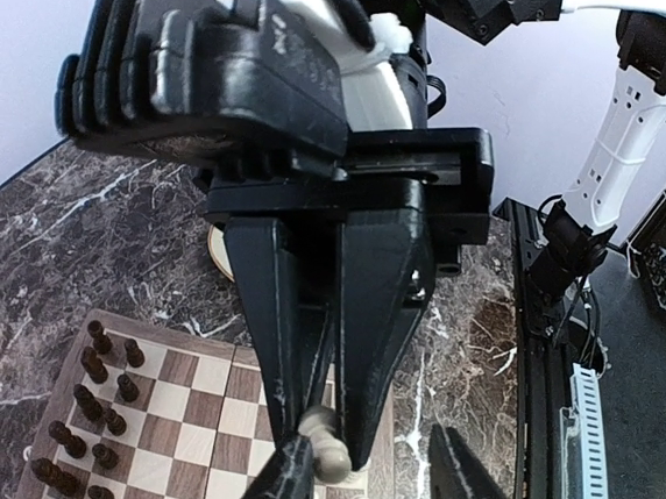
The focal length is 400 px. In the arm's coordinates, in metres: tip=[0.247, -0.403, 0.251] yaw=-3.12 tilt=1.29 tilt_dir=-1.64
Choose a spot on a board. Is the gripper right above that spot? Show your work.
Board: at (195, 443)
Spot straight below the gripper: (357, 461)
Error right in the image ≈ -0.074 m
Error up in the image ≈ 0.057 m
Image right, in the arm's axes = (cos(yaw), sin(yaw)) = (cos(-3.12), sin(-3.12)) = (-1.000, -0.022)
Image up, in the arm's axes = (-sin(yaw), cos(yaw)) = (0.022, -1.000)
Move = error right × image right + error up × image up = -0.074 × (-1.000, -0.022) + 0.057 × (0.022, -1.000) = (0.075, -0.055) m
Target = tip + move = (0.247, -0.403) + (0.075, -0.055) = (0.322, -0.458) m
Distance to move = √(0.075² + (-0.055)²) = 0.093 m
Lined up (within 0.02 m)? 0.093 ≥ 0.02, so no
